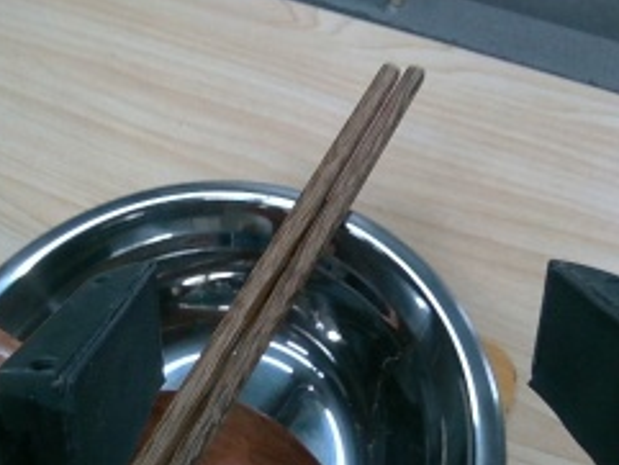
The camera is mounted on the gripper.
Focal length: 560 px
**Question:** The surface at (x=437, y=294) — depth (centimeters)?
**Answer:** 14.4 centimeters

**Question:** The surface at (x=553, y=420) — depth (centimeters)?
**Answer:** 17.6 centimeters

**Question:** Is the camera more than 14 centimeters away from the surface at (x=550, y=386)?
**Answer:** no

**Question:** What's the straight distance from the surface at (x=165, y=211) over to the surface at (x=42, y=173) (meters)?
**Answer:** 0.104 meters

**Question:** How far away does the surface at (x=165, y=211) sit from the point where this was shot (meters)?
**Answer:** 0.163 meters

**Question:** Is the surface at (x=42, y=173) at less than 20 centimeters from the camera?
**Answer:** no

